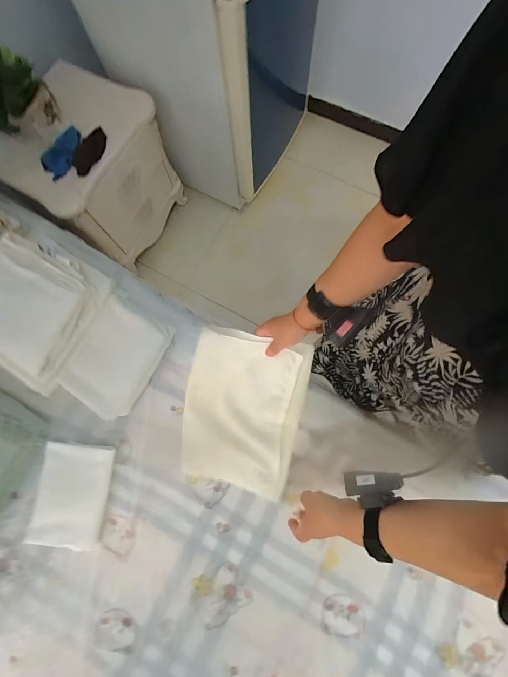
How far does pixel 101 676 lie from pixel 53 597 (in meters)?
0.179

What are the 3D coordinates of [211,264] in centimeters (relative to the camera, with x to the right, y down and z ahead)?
(-17.1, -29.6, 121.2)

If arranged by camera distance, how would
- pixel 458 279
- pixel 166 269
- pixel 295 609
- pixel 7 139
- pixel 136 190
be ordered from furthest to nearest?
pixel 166 269, pixel 136 190, pixel 7 139, pixel 295 609, pixel 458 279

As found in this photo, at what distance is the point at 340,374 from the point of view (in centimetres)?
80.1

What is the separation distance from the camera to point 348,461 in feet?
2.218

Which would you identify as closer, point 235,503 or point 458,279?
point 458,279

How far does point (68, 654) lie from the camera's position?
61.9 centimetres

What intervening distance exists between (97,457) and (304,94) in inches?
61.10

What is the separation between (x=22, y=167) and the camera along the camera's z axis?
2.766 feet

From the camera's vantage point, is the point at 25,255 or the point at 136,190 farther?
the point at 136,190

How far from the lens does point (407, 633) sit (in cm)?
61.4

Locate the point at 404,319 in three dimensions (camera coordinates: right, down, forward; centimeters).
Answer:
(27.4, -3.5, 55.5)

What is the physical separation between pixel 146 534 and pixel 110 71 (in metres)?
1.395

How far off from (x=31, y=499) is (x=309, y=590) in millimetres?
634

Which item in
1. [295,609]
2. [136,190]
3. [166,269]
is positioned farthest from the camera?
[166,269]

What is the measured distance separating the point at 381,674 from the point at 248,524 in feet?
1.220

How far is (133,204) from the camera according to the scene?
102.3 cm

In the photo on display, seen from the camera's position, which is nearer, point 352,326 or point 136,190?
point 352,326

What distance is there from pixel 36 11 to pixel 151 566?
1.479 m

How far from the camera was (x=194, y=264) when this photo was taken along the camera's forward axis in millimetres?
1193

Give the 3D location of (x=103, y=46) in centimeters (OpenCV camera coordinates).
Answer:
(-44.3, -85.9, 89.6)

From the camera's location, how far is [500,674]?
58.6 centimetres

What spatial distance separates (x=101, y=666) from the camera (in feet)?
2.023
